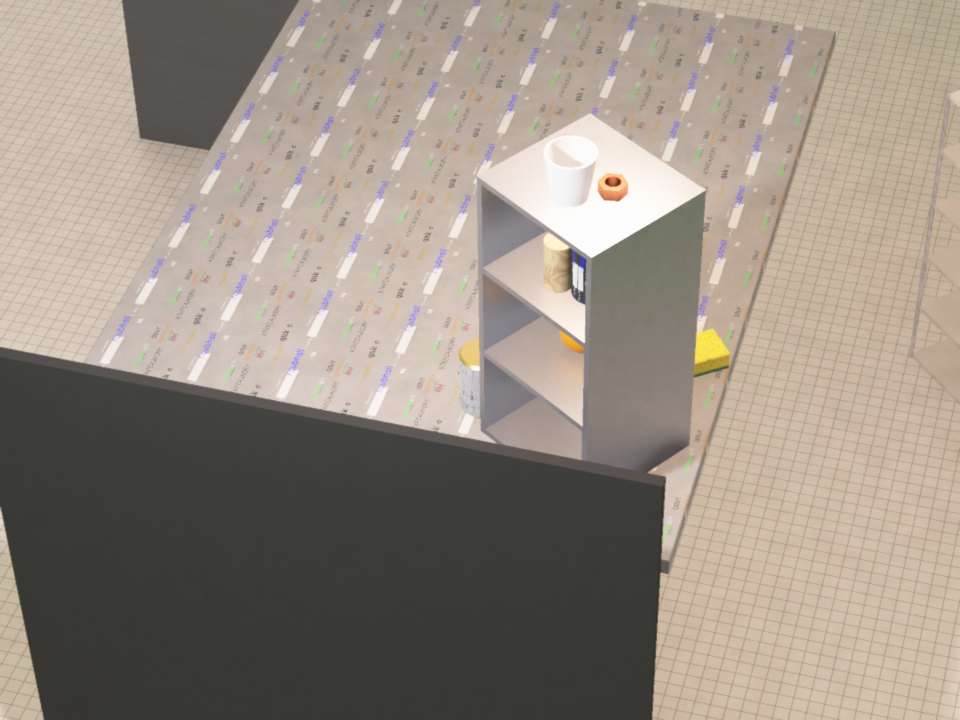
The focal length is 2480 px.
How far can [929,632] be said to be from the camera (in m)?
4.581

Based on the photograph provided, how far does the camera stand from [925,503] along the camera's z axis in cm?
482.3

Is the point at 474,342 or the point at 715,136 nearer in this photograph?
the point at 474,342

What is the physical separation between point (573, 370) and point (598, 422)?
12.0cm

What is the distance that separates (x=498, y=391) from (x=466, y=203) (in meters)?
0.564

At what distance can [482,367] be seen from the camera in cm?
382.0

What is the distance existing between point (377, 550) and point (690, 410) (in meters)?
0.546

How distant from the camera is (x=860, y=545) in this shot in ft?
15.563

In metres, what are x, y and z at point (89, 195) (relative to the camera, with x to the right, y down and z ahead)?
(-0.873, -0.368, 5.551)

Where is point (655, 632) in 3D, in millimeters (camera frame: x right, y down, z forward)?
(256, 397, 3621)

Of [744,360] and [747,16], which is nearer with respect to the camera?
[744,360]

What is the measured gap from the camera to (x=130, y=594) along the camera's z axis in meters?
3.902

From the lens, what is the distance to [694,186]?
3.550 meters

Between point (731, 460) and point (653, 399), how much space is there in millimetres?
1202

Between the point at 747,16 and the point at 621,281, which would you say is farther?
the point at 747,16

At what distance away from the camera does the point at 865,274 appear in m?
5.325

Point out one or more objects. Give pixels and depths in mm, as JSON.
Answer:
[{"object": "nut", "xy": [612, 187], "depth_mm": 3518}, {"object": "cup", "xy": [570, 169], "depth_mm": 3457}]

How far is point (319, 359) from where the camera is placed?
4.045m
